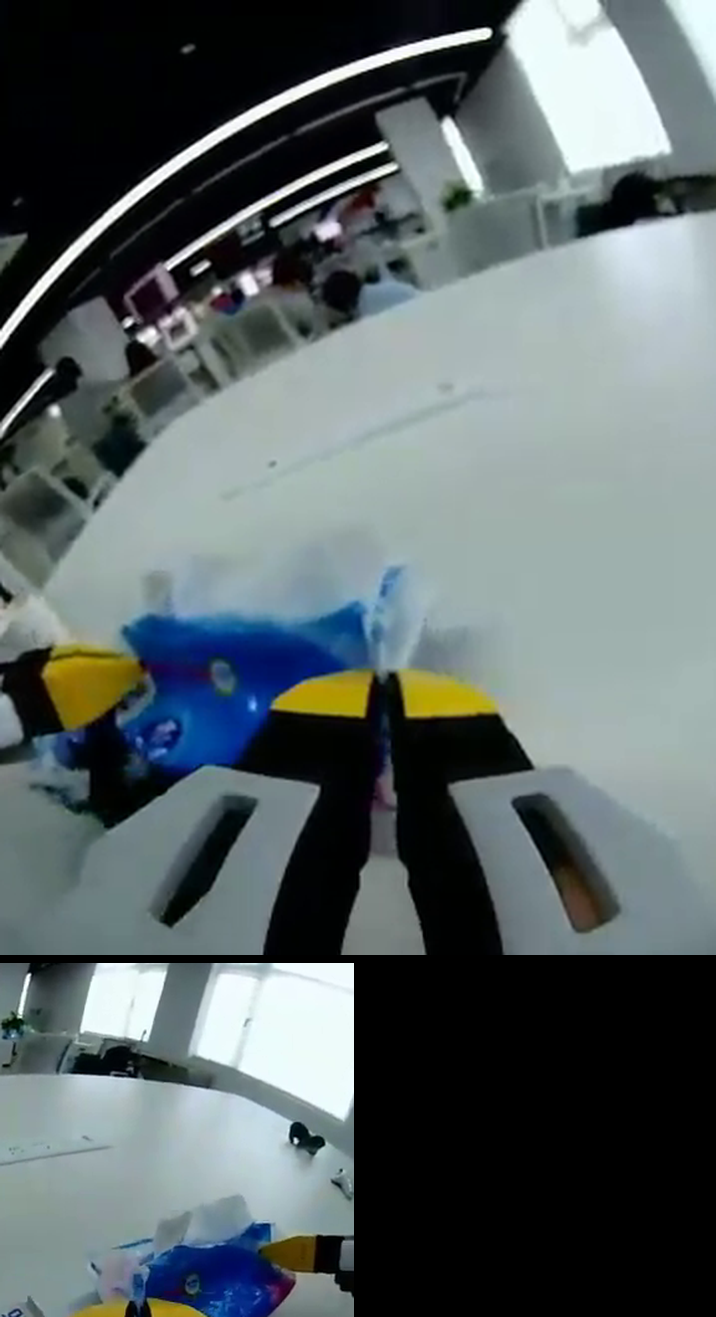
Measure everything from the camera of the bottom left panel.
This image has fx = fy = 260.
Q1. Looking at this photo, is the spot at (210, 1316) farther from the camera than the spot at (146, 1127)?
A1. No

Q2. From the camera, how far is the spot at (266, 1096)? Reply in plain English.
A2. Close to 237.7 cm.

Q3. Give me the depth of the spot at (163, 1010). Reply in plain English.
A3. It's about 299.5 cm away.

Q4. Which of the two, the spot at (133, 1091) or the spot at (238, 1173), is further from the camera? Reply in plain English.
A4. The more distant is the spot at (133, 1091).

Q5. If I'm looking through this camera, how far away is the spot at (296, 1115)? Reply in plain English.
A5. It's about 220.7 cm away.

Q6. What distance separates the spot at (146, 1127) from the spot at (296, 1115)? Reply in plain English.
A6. It comes to 201.4 cm.

